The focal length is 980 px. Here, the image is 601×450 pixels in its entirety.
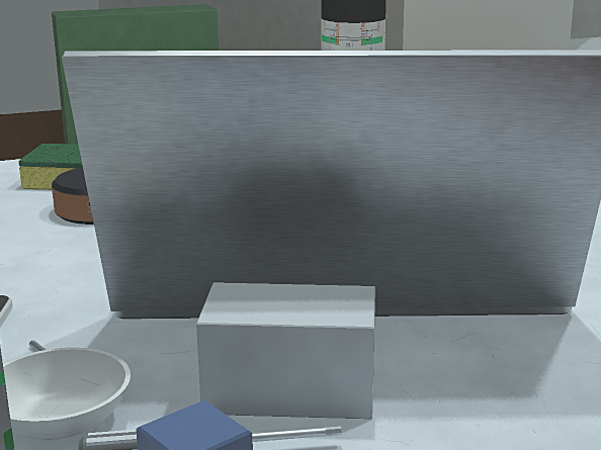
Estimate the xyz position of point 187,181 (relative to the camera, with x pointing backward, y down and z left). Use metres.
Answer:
(-0.665, -0.029, 0.076)

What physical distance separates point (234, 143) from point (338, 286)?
0.12m

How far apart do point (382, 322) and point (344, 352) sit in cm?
14.8

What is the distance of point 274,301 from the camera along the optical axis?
62.2cm

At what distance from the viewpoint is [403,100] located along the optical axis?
0.62 metres

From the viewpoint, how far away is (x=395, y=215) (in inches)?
26.90

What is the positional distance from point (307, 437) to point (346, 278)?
0.17m

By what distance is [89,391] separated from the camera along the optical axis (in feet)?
2.08

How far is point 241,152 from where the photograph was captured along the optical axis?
64.9 centimetres

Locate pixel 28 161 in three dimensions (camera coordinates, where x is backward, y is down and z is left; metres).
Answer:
(-1.032, -0.066, 0.282)

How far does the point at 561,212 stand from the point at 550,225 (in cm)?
1.2

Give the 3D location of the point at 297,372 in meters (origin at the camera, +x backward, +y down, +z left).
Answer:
(-0.601, 0.091, 0.002)

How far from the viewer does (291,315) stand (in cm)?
60.3

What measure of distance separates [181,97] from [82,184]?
35.0 centimetres

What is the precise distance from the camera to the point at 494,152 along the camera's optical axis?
2.127 ft

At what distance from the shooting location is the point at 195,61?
0.61 metres

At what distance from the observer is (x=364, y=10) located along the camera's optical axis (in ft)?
3.67

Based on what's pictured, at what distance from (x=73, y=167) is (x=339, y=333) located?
0.52 metres
